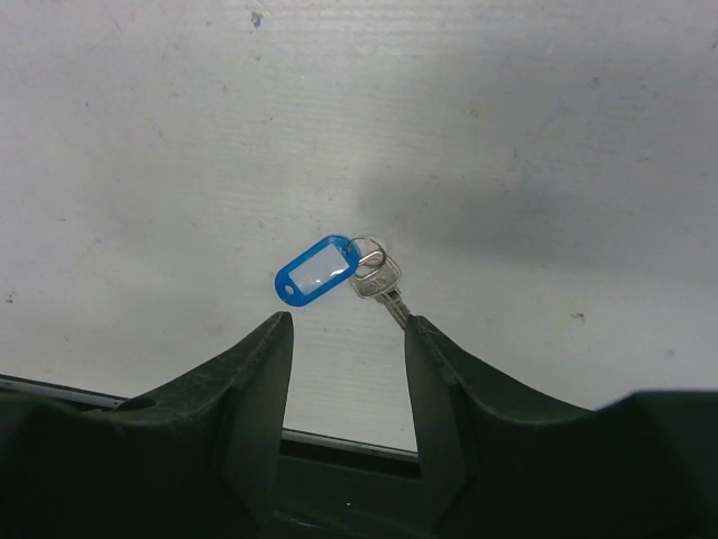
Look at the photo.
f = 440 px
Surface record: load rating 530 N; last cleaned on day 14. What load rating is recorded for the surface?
530 N
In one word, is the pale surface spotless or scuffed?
Scuffed
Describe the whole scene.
A pale, marked surface fills most of the view, with a dark area beyond its edge at the bottom. A silver key on a ring with a blue plastic tag lies near the middle. Two black gripper fingers reach in from the bottom, and one covers the end of the key.
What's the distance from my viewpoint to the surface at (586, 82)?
Approximately 6.4 inches
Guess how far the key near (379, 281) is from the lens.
Approximately 8.5 inches
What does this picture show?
A key with a blue tag lies on a scuffed, pale surface in front of two black gripper fingers.
